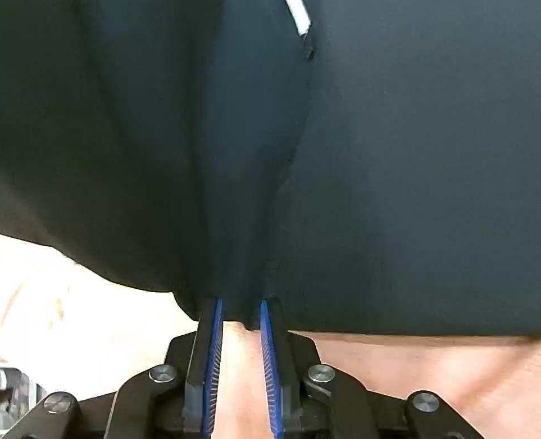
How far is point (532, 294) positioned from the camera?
9.0cm

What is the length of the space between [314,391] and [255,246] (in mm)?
67

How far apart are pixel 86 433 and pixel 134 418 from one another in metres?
0.013

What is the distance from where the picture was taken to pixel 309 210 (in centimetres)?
12.4

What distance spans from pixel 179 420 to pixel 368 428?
0.038 meters

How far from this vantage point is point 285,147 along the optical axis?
4.97 inches

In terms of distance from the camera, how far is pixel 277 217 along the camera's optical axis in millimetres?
127

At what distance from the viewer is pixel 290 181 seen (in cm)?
12.7

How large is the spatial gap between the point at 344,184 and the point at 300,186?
0.63 inches

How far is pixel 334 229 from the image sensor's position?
12.1 cm

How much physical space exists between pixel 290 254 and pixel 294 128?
0.153ft

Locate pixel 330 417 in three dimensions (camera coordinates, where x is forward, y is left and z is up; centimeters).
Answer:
(6.1, -1.3, -4.0)

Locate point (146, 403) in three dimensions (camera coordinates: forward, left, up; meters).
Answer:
(0.060, 0.024, -0.037)

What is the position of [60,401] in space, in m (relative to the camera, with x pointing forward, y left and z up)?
(0.056, 0.043, -0.039)

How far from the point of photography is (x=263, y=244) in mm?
128

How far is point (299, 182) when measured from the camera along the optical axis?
0.126 meters

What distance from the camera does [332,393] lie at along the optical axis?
0.067 m
